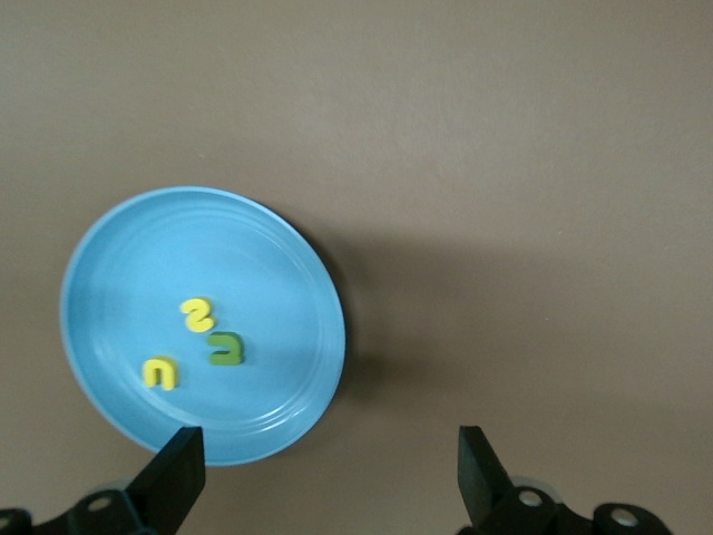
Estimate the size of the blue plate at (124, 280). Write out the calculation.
Physical size ≈ 19.5 cm
Opposite edges: (61, 326), (344, 326)
Size in the image = 344 - 61 = 283 px
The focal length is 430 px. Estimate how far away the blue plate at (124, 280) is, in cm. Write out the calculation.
Distance = focal length * physical size / size in the image = 430 * 19.5 / 283 = 29.6 cm
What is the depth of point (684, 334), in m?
0.287
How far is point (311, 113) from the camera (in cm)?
27.9
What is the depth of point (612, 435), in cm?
30.5
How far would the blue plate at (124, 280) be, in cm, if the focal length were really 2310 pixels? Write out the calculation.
Distance = focal length * physical size / size in the image = 2310 * 19.5 / 283 = 159.2 cm
